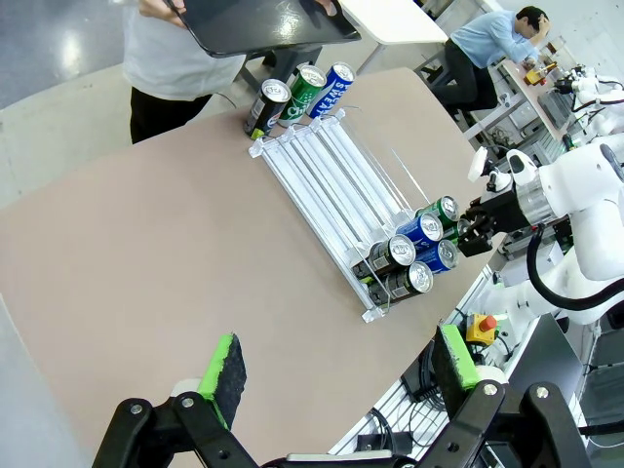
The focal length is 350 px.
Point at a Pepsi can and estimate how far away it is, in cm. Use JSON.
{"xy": [425, 231], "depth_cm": 55.6}
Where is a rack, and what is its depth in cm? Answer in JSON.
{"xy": [336, 182], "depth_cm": 68.4}
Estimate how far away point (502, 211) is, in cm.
51.3
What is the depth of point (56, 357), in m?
0.371
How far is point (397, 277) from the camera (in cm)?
55.2
